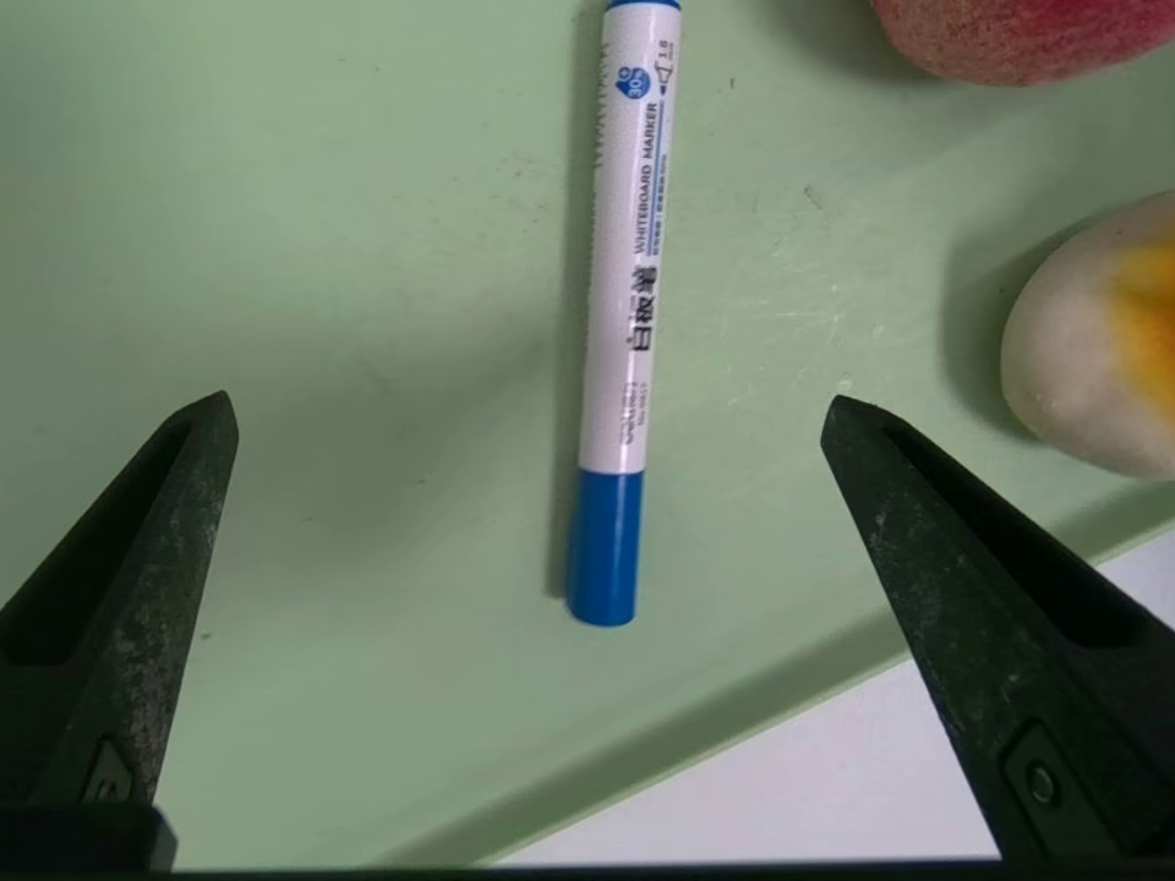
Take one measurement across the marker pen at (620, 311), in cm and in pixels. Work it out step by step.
Physical size ≈ 1.5 cm
Opposite edges: (589, 310), (655, 314)
Size in pixels = sqrt((655 - 589)^2 + (314 - 310)^2) = 66 px
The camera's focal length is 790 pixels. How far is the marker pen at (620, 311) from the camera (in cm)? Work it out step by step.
Depth = focal length * physical size / size in pixels = 790 * 1.5 / 66 = 18.0 cm
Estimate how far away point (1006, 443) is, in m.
0.199
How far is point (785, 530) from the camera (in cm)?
20.2
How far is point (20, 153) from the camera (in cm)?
17.7
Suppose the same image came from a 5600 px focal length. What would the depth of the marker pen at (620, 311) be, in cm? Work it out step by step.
Depth = focal length * physical size / size in pixels = 5600 * 1.5 / 66 = 127.3 cm
